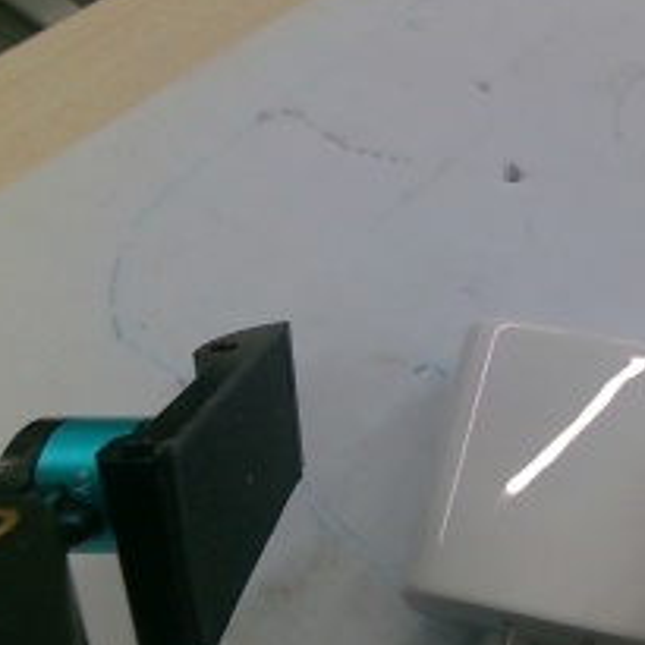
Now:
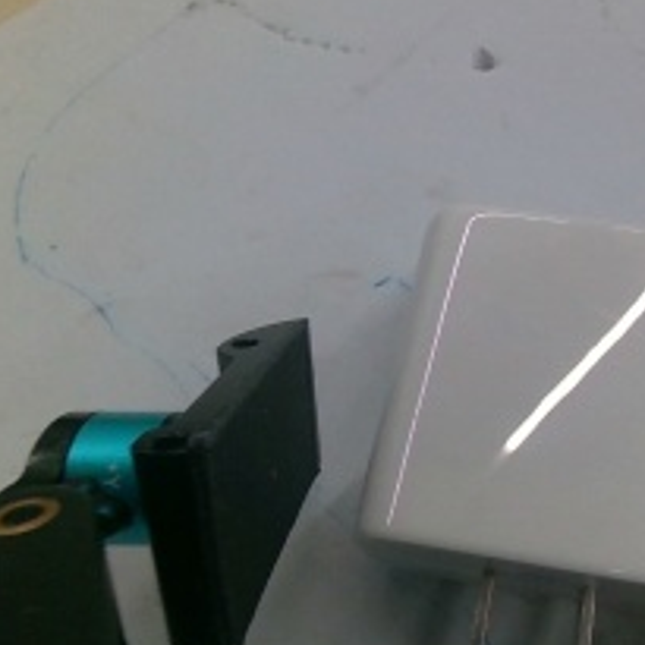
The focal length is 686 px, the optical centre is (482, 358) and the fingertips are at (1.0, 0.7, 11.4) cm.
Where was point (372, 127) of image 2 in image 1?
[416, 230]
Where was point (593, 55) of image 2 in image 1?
[606, 171]
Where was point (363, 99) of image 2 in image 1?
[408, 204]
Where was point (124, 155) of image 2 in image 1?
[203, 247]
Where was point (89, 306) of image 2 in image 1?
[173, 380]
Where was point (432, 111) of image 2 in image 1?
[467, 217]
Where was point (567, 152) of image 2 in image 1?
[582, 257]
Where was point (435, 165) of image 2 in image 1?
[468, 265]
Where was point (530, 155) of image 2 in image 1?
[549, 259]
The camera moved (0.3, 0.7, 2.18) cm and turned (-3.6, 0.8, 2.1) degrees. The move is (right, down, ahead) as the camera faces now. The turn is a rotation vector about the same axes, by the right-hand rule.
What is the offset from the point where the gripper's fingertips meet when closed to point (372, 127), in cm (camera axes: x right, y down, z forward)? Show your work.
In image 1: (416, 230)
Lens distortion: small
Corrected for the turn = (416, 230) rotated by (3.6, -0.8, -2.1) degrees = (400, 187)
Parallax in y = 187 − 127 = 60 px
Pixels from centre = 187 − 358 = -171 px
Depth = (focal length × move down − pixels from centre × move ahead) ÷ parallax = (686 × 0.7 − (-171) × 2.18) ÷ 60 = (480.2 − (-372.78)) ÷ 60 = 852.98 ÷ 60 = 14.2 cm
Right of the camera = (x − centre x) × depth ÷ focal length = (372 − 482) × 14.2 ÷ 686 = -2.3 cm
Down from the camera = (y − centre y) × depth ÷ focal length = (127 − 358) × 14.2 ÷ 686 = -4.8 cm
From the fingertips = (right, down, depth) − fingertips = (-2.3, -4.8, 14.2) − (1.0, 0.7, 11.4) = (-3.3, -5.5, 2.8) cm
Between the fingers? no
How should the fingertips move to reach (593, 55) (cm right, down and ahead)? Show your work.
In image 1: (606, 171)
Lens distortion: small
Corrected for the turn = (606, 171) rotated by (3.6, -0.8, -2.1) degrees = (591, 120)
Parallax in y = 120 − 55 = 65 px
Pixels from centre = 120 − 358 = -238 px
Depth = (focal length × move down − pixels from centre × move ahead) ÷ parallax = (686 × 0.7 − (-238) × 2.18) ÷ 65 = (480.2 − (-518.84)) ÷ 65 = 999.04 ÷ 65 = 15.4 cm
Right of the camera = (x − centre x) × depth ÷ focal length = (593 − 482) × 15.4 ÷ 686 = 2.5 cm
Down from the camera = (y − centre y) × depth ÷ focal length = (55 − 358) × 15.4 ÷ 686 = -6.8 cm
From the fingertips = (right, down, depth) − fingertips = (2.5, -6.8, 15.4) − (1.0, 0.7, 11.4) = (1.5, -7.5, 4.0) cm
Between the fingers? no
